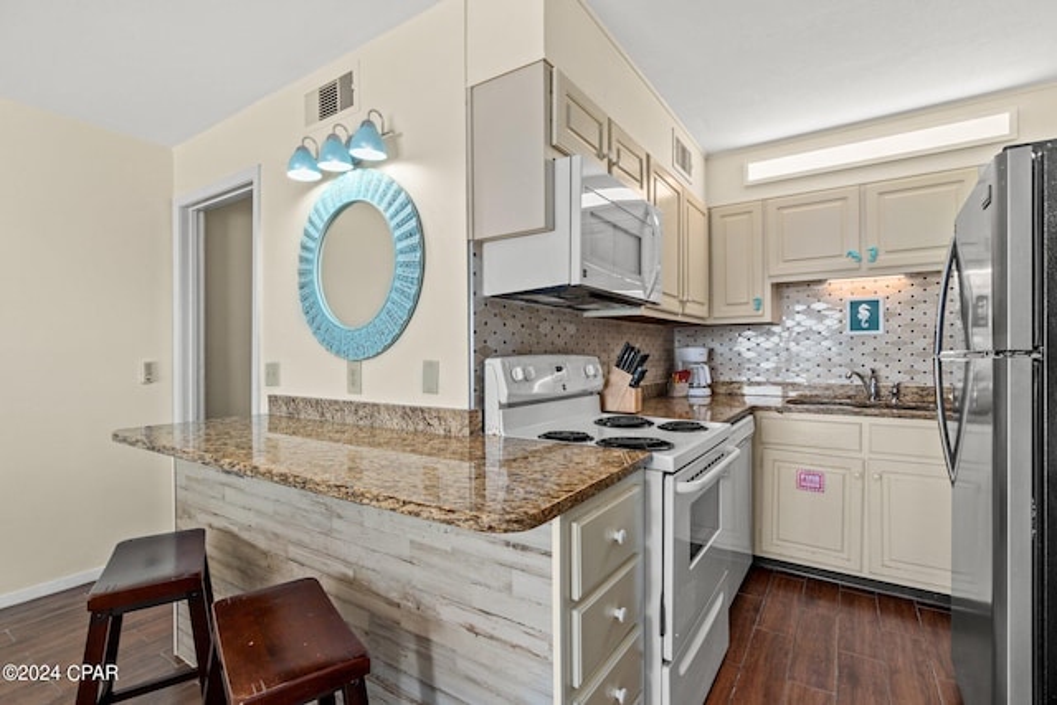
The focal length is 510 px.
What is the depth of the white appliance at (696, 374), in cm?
326.0
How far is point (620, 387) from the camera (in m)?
2.367
